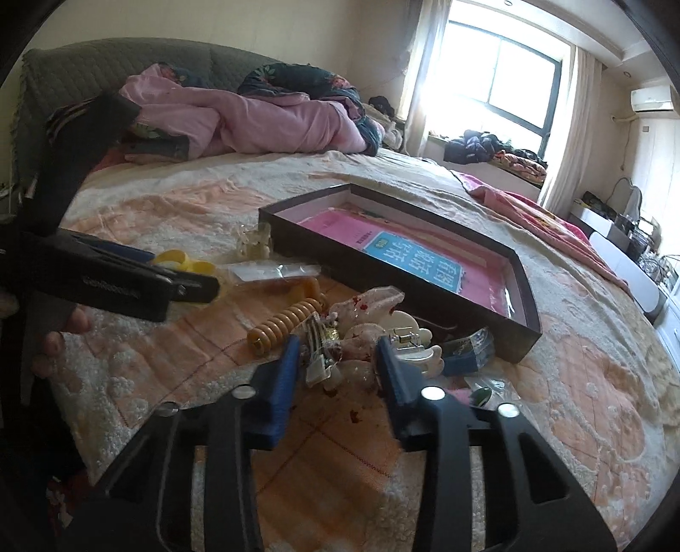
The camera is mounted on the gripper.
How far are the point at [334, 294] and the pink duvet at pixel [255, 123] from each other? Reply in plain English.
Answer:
Measured point to point, the point at [334, 294] and the pink duvet at pixel [255, 123] are 72.9 centimeters apart.
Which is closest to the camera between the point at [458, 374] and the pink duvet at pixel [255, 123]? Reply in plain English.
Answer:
Between the point at [458, 374] and the pink duvet at pixel [255, 123], the one that comes first in depth is the point at [458, 374].
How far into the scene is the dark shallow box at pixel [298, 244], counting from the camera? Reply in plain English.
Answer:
Measured from the camera, the dark shallow box at pixel [298, 244] is 24.8 centimeters away.
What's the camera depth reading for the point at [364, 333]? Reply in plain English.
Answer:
Relative to the camera, the point at [364, 333] sits at a depth of 11.8 centimeters.
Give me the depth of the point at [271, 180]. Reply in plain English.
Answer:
The point at [271, 180] sits 52.5 centimeters from the camera.
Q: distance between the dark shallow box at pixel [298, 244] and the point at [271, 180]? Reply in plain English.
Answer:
A straight line from the dark shallow box at pixel [298, 244] to the point at [271, 180] would be 34.7 centimeters long.
